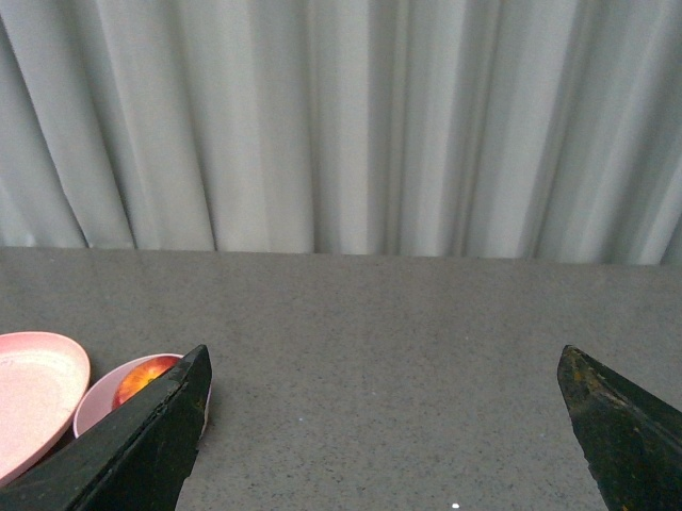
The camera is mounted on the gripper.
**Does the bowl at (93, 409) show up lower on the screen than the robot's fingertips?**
Yes.

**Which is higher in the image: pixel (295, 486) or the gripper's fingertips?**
The gripper's fingertips.

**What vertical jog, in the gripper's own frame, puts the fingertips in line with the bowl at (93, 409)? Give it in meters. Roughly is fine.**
Down 0.25 m.

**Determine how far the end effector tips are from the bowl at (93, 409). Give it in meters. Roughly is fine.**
About 0.41 m.

